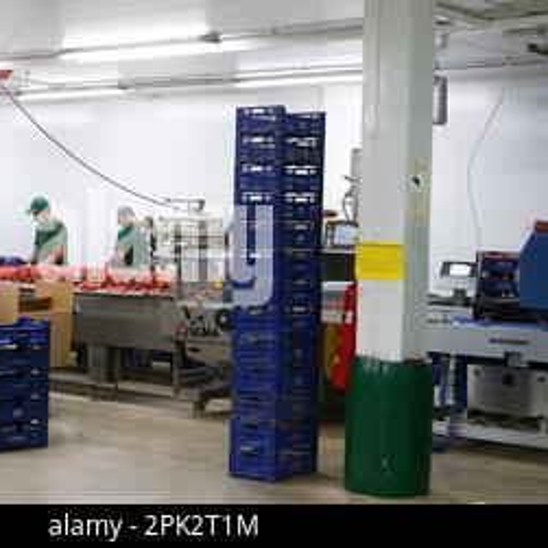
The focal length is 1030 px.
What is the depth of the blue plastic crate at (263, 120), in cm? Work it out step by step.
Endpoints: (235, 121), (284, 120)
Physical size ≈ 30.4 cm
Size in the image = √((284 - 235)² + (121 - 120)²) = 49 px
Distance from the camera = focal length · physical size / size in the image = 1030 · 30.4 / 49 = 639.0 cm
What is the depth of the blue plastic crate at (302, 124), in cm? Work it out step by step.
Endpoints: (284, 124), (325, 124)
Physical size ≈ 26.1 cm
Size in the image = 325 - 284 = 41 px
Distance from the camera = focal length · physical size / size in the image = 1030 · 26.1 / 41 = 655.7 cm
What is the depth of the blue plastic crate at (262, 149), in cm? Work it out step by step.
Endpoints: (234, 150), (283, 150)
Physical size ≈ 30.7 cm
Size in the image = 283 - 234 = 49 px
Distance from the camera = focal length · physical size / size in the image = 1030 · 30.7 / 49 = 645.3 cm
